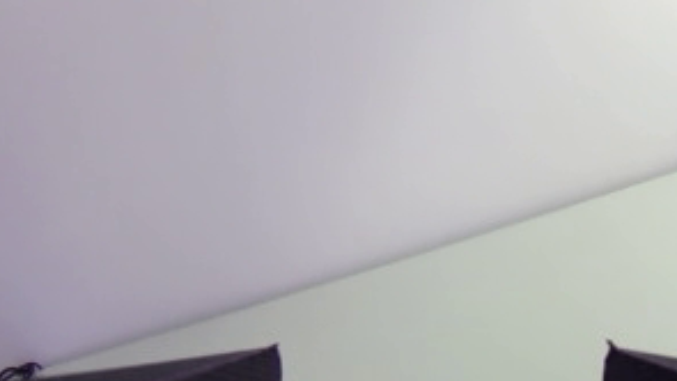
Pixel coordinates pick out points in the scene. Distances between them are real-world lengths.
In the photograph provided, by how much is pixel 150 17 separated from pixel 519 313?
0.60 meters

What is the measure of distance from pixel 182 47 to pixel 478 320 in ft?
1.69

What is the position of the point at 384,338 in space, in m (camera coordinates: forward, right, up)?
(0.553, 0.048, -0.161)

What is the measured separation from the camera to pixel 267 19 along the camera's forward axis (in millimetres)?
690

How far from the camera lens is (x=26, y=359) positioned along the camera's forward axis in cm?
71.6

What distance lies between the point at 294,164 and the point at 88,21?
365 millimetres

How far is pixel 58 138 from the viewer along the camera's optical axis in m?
0.67

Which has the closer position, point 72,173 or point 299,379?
point 299,379

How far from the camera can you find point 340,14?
0.71 meters

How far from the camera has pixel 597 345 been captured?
41.9cm

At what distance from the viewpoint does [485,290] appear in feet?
1.95

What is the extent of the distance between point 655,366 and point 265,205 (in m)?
0.68

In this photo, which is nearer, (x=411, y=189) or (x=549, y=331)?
(x=549, y=331)

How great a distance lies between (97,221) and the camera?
700 millimetres

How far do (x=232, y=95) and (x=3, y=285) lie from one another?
470mm

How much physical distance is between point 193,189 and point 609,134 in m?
0.68

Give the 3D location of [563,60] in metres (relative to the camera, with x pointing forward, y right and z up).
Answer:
(0.768, 0.355, 0.216)

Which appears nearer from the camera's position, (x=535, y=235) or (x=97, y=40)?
(x=97, y=40)

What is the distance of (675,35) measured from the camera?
79.3 cm

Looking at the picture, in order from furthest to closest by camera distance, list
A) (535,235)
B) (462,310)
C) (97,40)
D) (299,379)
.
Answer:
(535,235) > (97,40) > (462,310) > (299,379)

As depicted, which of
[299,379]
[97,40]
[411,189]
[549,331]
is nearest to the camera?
[549,331]

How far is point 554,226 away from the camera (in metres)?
0.73

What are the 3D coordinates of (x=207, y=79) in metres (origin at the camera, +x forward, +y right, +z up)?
(0.691, -0.183, 0.152)
